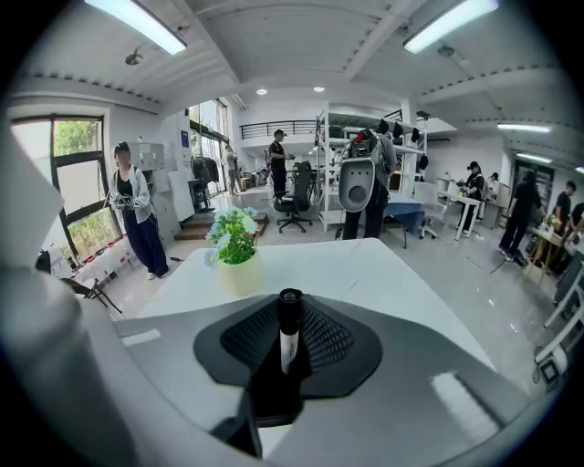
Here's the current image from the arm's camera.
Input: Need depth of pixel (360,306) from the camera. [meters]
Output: 0.242 meters
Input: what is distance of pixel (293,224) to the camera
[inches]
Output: 100.8 inches
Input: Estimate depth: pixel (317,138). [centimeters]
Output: 217.6 centimeters
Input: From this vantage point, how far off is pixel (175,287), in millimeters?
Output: 287 millimeters
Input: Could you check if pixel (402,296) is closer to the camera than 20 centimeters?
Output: Nope
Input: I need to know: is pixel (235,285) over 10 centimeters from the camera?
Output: Yep
